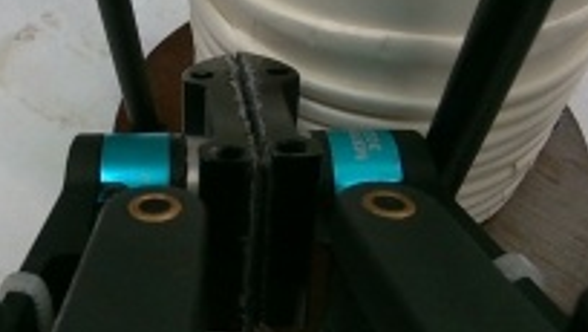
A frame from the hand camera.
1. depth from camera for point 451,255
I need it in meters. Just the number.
0.067
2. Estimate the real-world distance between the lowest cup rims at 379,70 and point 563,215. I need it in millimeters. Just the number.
80
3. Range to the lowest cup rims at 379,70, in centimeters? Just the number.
9.4
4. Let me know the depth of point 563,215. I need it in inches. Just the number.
6.0
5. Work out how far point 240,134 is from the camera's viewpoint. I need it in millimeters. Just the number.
85
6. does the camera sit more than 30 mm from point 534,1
yes
